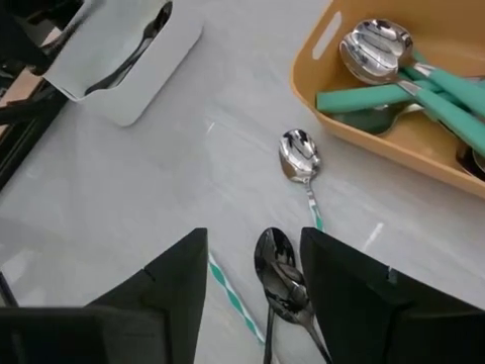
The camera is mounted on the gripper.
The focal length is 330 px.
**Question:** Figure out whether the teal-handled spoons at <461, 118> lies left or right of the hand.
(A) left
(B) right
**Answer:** B

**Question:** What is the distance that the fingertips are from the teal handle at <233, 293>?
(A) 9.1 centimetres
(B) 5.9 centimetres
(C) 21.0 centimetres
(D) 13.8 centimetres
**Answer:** C

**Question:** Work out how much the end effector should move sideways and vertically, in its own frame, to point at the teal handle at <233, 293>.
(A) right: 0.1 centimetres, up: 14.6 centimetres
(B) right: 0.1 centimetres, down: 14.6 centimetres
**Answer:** B

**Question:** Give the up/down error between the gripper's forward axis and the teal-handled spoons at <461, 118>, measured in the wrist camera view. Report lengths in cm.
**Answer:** up: 1.6 centimetres

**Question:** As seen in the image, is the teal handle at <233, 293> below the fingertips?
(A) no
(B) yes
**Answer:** B

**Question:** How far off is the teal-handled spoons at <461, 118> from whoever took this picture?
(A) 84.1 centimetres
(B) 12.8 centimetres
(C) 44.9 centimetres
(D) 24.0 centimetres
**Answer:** D

